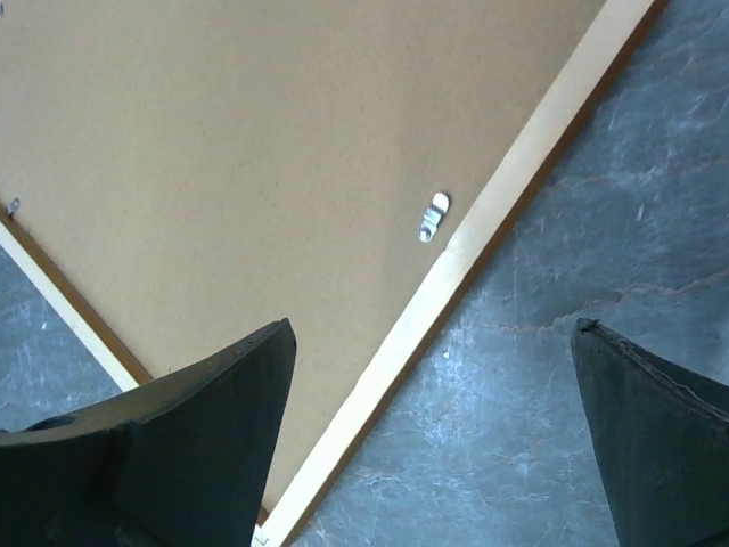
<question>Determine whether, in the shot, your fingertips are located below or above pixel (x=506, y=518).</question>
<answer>above</answer>
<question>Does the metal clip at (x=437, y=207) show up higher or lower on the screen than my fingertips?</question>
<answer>higher</answer>
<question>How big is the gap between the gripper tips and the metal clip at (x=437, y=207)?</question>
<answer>91 millimetres</answer>
